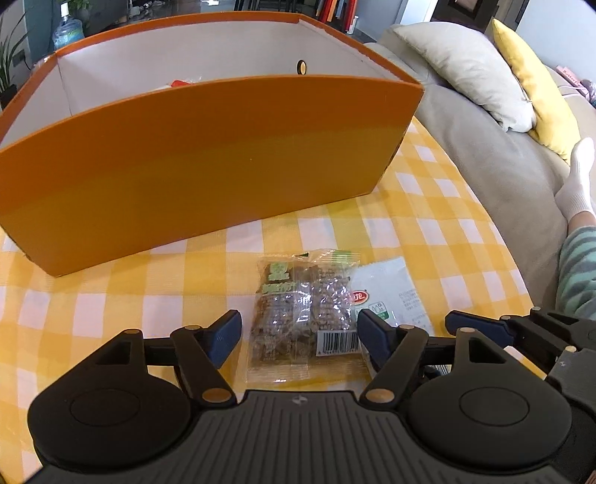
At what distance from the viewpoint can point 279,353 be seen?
147mm

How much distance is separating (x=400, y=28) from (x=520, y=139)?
433 millimetres

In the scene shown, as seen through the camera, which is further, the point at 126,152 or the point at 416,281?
the point at 416,281

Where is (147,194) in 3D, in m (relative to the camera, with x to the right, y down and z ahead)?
(-0.088, -0.031, 0.141)

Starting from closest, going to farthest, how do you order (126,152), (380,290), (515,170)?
(126,152), (380,290), (515,170)

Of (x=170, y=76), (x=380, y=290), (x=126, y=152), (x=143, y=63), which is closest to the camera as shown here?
(x=126, y=152)

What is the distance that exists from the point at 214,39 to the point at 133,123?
0.23 m

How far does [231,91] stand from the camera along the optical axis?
114 mm

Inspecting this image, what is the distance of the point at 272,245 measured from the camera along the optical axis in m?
0.20

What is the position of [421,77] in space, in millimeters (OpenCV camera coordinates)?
(323, -453, 584)

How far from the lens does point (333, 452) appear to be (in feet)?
0.14

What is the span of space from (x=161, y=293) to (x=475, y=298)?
0.824 ft

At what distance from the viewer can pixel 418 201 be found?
259 mm

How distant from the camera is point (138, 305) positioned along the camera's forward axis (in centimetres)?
15.9

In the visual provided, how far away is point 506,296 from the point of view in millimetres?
217

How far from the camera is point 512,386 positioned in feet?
0.17

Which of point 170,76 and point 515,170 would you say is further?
point 515,170

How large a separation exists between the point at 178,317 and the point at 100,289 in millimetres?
65

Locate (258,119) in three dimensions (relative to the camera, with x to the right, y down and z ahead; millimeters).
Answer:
(-22, -69, 135)

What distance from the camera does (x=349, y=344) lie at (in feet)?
0.50

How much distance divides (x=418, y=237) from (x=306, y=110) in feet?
0.50

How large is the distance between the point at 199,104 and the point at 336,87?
76mm

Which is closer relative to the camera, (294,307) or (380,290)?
(294,307)
